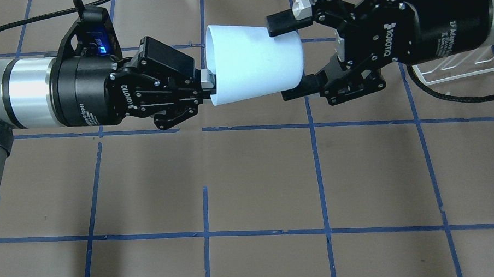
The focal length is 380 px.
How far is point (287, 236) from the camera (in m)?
0.775
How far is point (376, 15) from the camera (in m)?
0.324
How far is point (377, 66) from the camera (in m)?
0.375
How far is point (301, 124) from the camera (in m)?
0.874
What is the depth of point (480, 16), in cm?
31.7
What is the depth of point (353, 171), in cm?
82.7
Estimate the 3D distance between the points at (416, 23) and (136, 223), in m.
0.639
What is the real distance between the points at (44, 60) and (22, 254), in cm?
55.0
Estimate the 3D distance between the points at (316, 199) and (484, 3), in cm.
55.3
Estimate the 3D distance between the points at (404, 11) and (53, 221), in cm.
74.5
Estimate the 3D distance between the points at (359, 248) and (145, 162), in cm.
47.7
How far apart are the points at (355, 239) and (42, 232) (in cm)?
64.2
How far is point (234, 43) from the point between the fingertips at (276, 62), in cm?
5.3
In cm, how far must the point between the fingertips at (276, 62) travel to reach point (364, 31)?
8.2
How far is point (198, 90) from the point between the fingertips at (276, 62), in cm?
8.3
